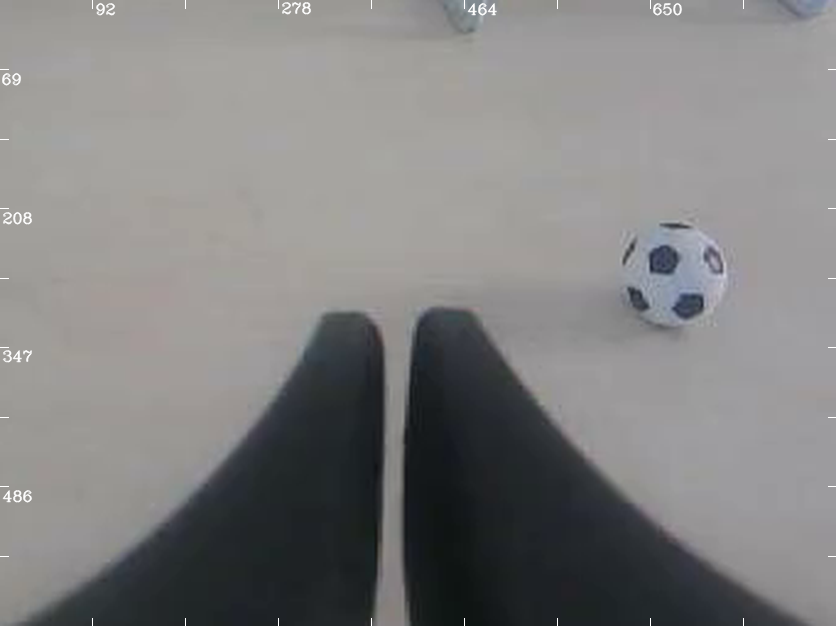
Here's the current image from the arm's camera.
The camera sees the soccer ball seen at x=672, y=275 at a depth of 40 centimetres.
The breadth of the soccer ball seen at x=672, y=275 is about 4 centimetres.
